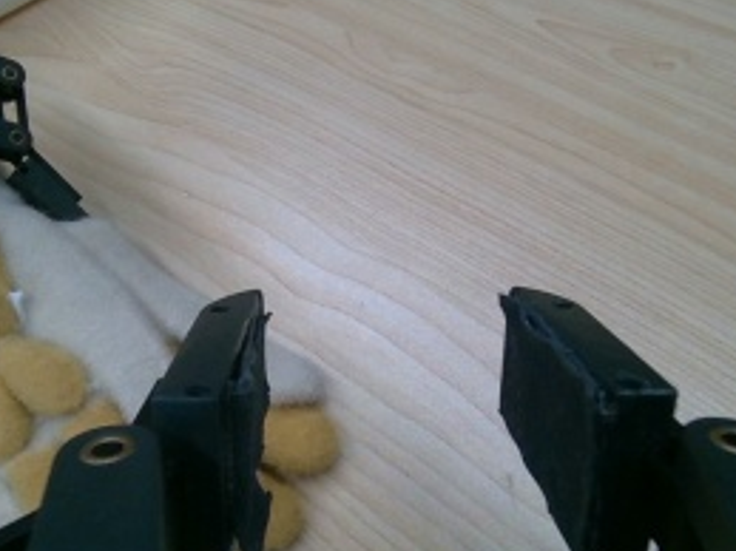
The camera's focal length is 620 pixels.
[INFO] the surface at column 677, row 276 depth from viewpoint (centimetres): 22.0
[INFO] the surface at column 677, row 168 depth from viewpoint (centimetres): 24.8
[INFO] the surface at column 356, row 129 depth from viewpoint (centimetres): 27.1
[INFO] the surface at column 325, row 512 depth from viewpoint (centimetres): 17.6
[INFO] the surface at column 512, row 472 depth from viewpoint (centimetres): 18.1
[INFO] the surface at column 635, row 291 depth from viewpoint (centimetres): 21.7
